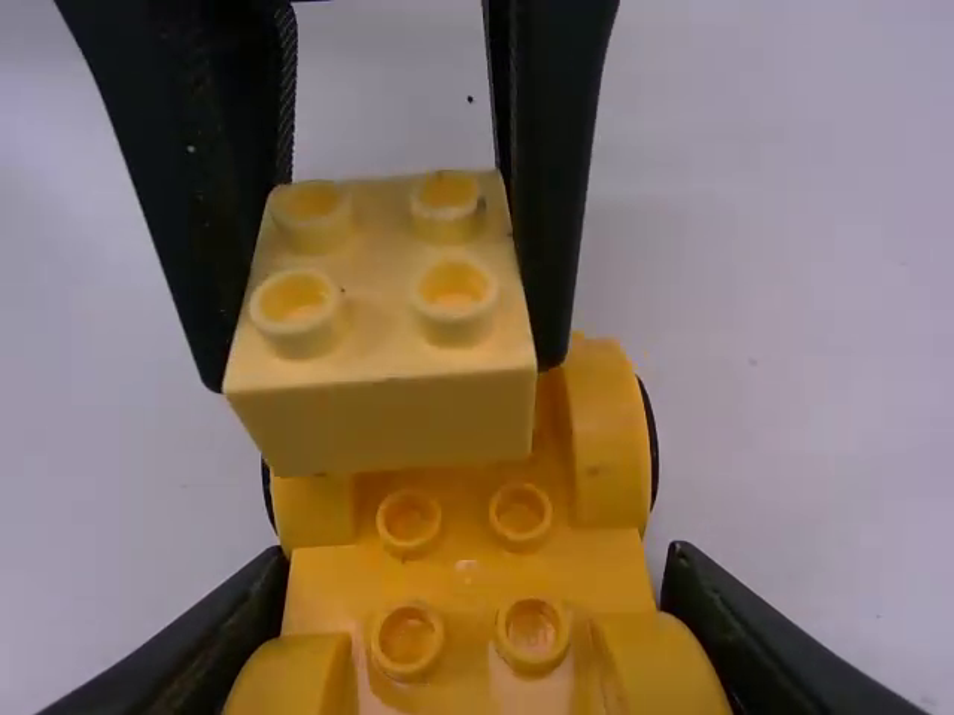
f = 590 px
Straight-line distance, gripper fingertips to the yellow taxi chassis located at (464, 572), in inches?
0.6 in
